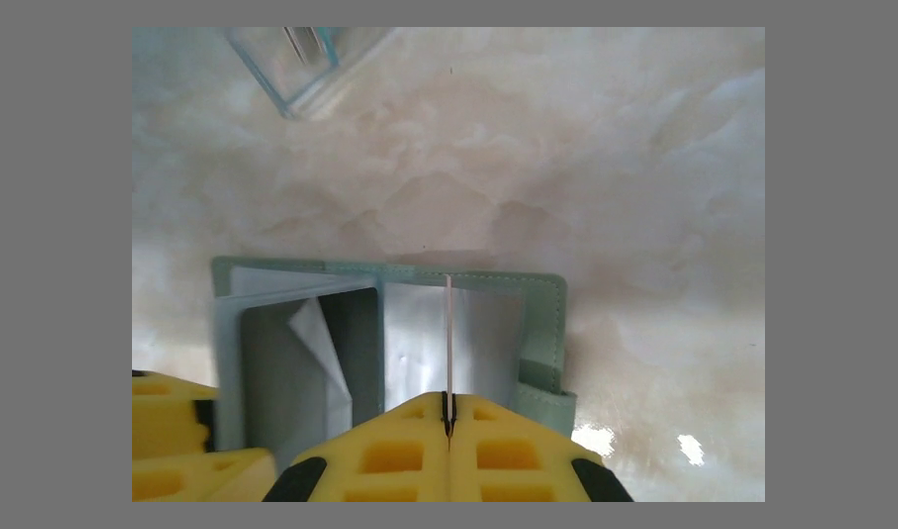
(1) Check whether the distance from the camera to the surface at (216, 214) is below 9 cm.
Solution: no
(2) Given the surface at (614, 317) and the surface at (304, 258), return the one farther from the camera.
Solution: I think the surface at (304, 258).
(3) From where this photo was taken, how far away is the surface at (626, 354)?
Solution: I'd say 14.4 cm.
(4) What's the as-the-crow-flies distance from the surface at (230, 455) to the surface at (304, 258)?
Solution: Around 9.2 cm, point to point.
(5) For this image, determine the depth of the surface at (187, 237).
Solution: Somewhere near 19.1 cm.
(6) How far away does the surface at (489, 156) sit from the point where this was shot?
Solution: It's 15.0 cm away.
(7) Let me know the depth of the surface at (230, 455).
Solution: Somewhere near 10.0 cm.
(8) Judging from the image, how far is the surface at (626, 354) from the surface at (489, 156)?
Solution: That's roughly 9.1 cm.
